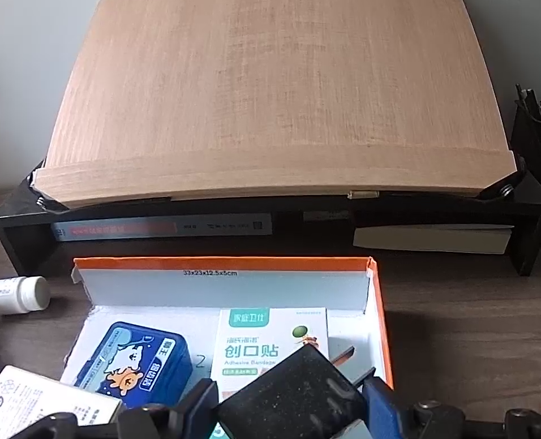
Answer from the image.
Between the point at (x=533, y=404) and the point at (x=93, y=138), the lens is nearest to the point at (x=533, y=404).
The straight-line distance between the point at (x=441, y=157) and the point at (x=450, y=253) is 107 millimeters.
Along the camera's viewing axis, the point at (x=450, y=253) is 346 millimeters out.
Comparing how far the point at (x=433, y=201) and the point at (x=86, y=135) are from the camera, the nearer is the point at (x=433, y=201).
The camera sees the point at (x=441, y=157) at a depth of 277 millimeters.
